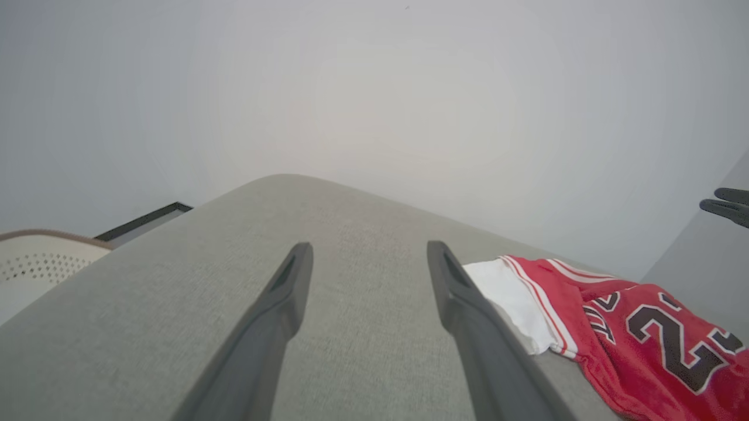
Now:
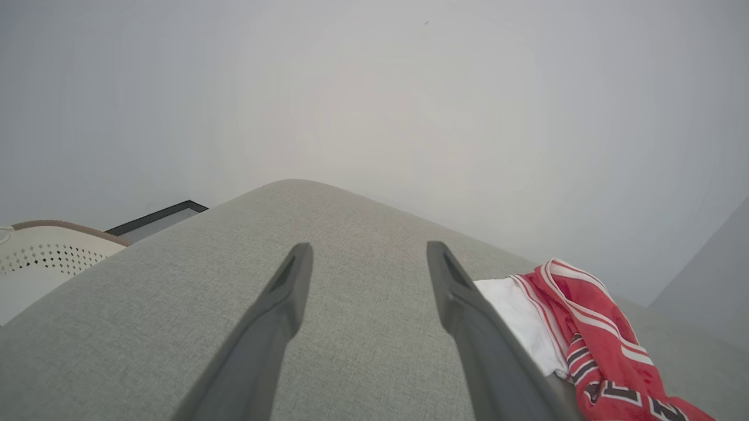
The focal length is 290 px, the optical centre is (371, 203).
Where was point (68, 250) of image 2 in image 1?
[55, 259]
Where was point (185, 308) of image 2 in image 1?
[174, 308]
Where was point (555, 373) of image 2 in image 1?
[549, 348]
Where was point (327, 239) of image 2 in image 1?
[318, 231]
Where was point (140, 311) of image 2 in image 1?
[128, 313]
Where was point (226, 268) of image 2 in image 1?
[214, 265]
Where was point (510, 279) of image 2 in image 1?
[500, 260]
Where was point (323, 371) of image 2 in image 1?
[317, 361]
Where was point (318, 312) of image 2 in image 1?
[310, 304]
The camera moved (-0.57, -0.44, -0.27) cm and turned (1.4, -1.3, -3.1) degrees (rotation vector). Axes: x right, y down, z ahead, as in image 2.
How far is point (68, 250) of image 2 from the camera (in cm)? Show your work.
Same point in image 1: (55, 259)
Lens distortion: too large to triangulate
Depth by eye ≈ 60.8 cm
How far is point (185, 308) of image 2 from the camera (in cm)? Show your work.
Same point in image 1: (174, 308)
Lens distortion: small
Corrected for the turn = (174, 308) rotated by (-1.4, 1.3, 3.1) degrees = (176, 304)
Disparity in x = 176 − 185 = -9 px, too small to triangulate
Depth by eye ≈ 24.6 cm
